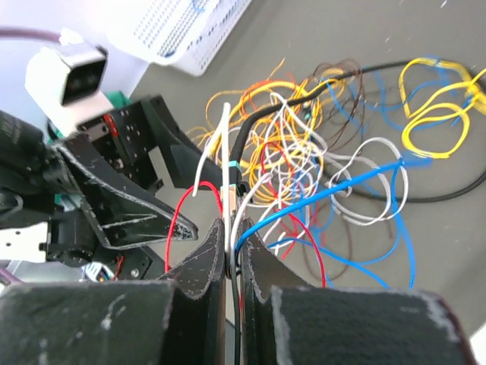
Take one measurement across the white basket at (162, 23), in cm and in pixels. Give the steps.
Physical size ≈ 25.9 cm
Edge pixels: (108, 38), (225, 38)
Apparent size = 225 - 108 = 117 px
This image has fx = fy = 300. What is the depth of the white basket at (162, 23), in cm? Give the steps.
Distance from the camera = focal length · physical size / apparent size = 300 · 25.9 / 117 = 66.4 cm
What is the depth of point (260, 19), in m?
0.609
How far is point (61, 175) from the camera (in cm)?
28.3
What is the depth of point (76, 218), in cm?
48.7
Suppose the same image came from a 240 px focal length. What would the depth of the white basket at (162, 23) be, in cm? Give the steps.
Distance from the camera = focal length · physical size / apparent size = 240 · 25.9 / 117 = 53.1 cm
